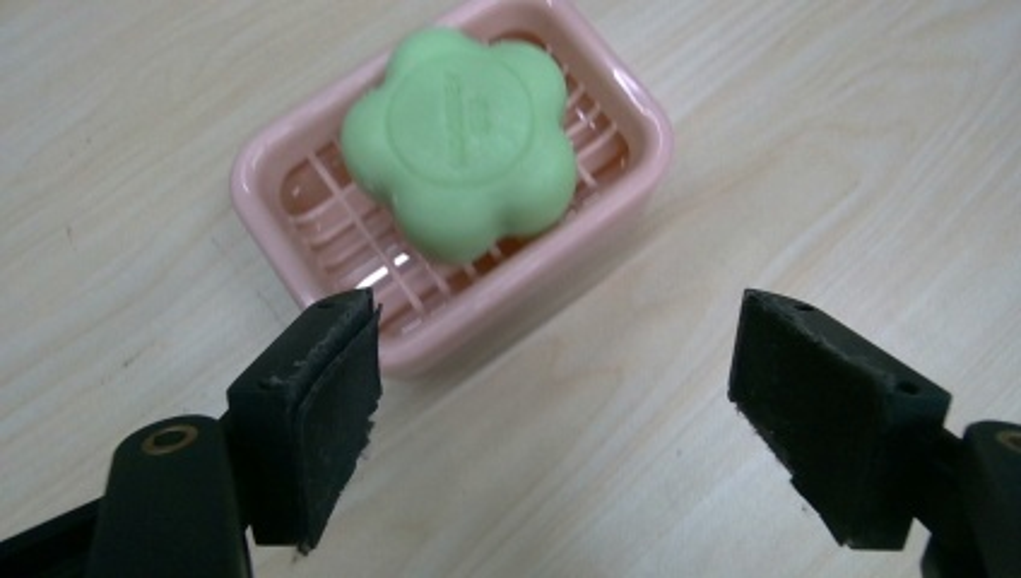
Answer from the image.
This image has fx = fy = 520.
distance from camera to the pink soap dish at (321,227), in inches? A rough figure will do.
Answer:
Looks like 7 in.
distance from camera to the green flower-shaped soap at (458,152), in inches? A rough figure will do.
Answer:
Looks like 5 in.
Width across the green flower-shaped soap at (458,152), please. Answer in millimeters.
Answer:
63 mm
